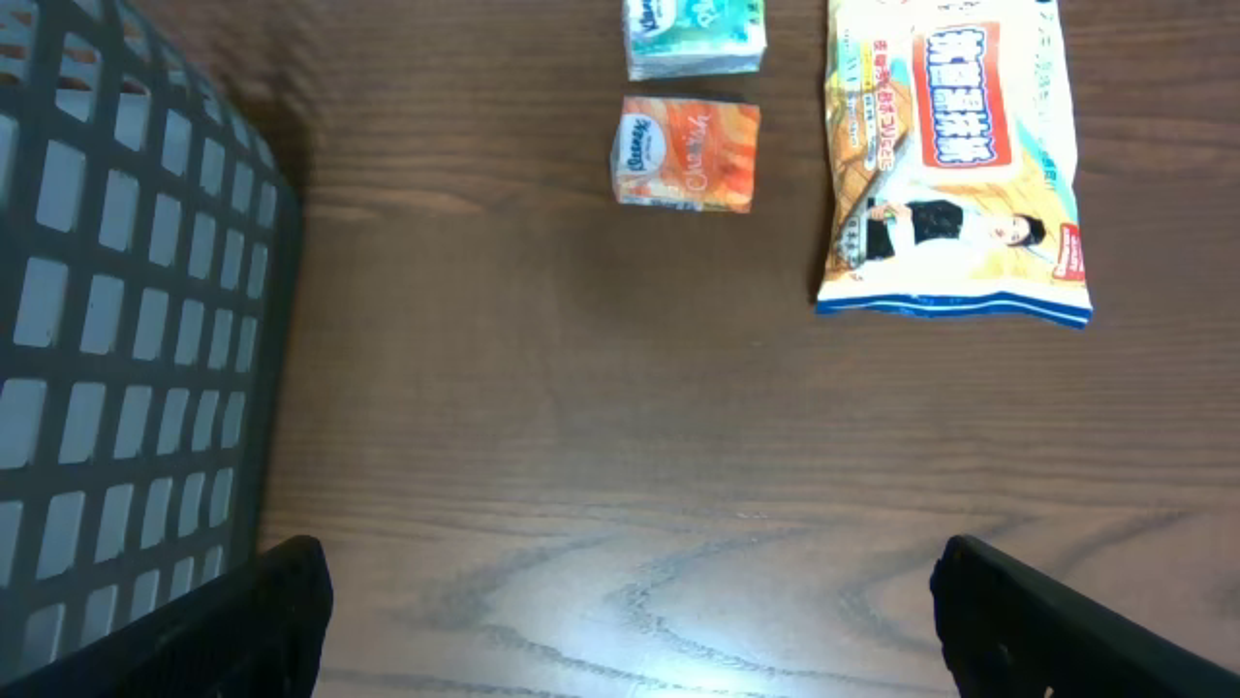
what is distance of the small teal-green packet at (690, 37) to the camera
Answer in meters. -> 0.333
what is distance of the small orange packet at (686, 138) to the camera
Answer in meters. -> 0.328
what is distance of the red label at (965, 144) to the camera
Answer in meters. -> 0.310
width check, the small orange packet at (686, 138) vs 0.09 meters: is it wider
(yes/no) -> no
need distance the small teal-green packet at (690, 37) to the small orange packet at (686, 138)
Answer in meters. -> 0.056
